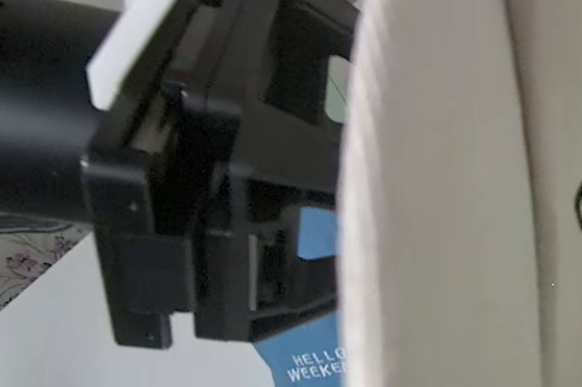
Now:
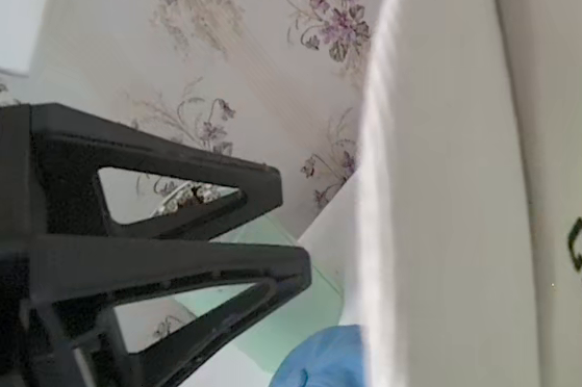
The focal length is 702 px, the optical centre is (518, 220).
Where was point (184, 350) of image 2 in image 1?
moved
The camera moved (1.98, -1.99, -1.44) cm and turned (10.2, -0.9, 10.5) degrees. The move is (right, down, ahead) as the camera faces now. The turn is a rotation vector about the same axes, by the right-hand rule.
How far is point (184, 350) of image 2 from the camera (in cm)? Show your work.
In image 1: it moved, so can't triangulate
Estimated depth ≈ 23.1 cm
